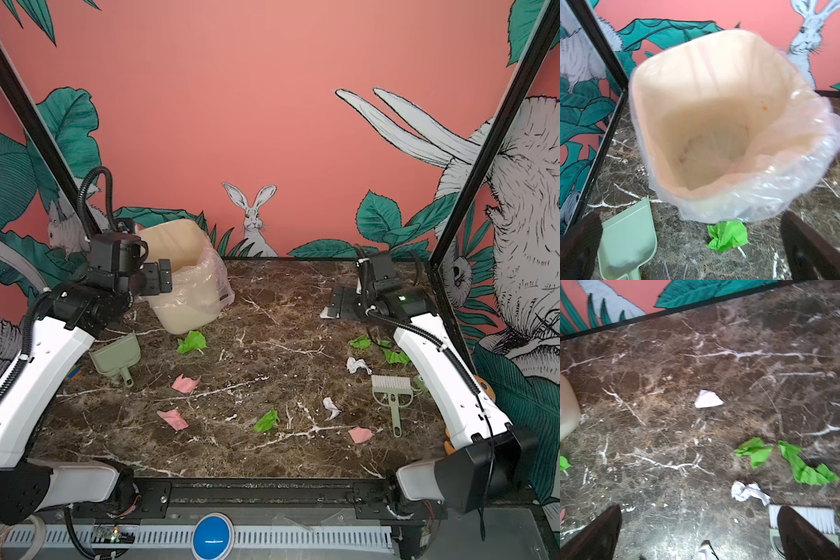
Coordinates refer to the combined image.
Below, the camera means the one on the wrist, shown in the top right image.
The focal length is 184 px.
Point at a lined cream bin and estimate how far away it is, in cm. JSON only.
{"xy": [715, 128], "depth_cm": 49.5}
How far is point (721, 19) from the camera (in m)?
0.433
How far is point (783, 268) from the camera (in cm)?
34.0
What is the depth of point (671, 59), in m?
0.292
